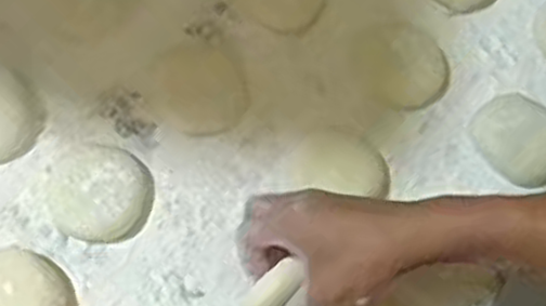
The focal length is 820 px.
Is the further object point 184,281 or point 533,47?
point 533,47

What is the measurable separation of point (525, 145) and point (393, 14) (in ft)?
0.450

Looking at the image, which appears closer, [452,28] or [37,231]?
[37,231]

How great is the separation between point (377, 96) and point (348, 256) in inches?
6.66

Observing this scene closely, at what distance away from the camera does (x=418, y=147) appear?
1.956 ft

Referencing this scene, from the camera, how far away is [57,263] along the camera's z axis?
562 mm

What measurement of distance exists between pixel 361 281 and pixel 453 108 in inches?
7.55

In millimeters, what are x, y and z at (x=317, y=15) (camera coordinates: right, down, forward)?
(34, -104, 619)

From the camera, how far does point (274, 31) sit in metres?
0.615

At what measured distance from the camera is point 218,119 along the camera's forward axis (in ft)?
1.943

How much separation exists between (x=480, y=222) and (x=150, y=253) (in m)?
0.229

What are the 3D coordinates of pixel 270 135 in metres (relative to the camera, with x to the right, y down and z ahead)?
(-0.002, -0.012, 0.589)

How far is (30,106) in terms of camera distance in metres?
0.582

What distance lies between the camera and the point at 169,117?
0.592 meters

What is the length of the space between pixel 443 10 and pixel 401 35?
39mm

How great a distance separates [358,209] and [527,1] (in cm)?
25.2

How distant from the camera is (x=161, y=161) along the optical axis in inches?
22.91

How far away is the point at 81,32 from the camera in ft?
1.987

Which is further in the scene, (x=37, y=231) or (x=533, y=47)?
(x=533, y=47)

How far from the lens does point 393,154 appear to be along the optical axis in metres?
0.593

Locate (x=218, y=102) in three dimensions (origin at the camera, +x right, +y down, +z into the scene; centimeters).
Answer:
(-4.0, -3.7, 59.6)
